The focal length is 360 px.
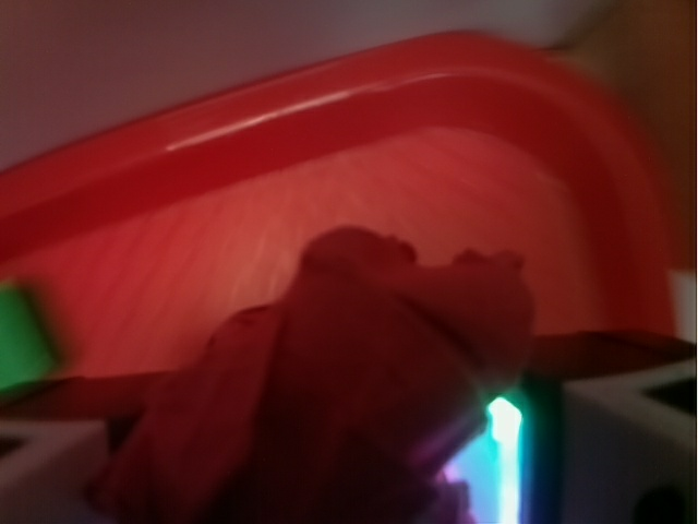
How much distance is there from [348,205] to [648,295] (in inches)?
3.43

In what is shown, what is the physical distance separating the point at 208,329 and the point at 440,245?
0.07 metres

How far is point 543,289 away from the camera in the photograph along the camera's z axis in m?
0.10

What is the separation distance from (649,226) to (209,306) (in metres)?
0.12

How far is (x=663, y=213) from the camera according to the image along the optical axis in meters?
0.09

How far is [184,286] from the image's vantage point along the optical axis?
10.1 centimetres

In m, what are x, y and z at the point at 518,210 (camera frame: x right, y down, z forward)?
(0.055, -0.017, 0.103)

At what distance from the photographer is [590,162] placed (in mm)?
95

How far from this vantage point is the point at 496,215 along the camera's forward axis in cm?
10.3

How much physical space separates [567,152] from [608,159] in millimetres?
11

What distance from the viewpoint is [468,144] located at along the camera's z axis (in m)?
0.10

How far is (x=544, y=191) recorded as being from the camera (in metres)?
0.10

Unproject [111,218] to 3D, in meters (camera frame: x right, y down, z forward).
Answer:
(-0.062, -0.014, 0.098)

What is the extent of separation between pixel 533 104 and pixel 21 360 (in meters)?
0.16

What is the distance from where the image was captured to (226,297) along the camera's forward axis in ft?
0.33

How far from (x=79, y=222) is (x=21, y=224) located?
0.61 inches

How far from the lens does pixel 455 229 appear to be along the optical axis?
0.10 metres

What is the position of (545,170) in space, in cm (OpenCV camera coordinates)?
(6.3, -2.8, 10.2)
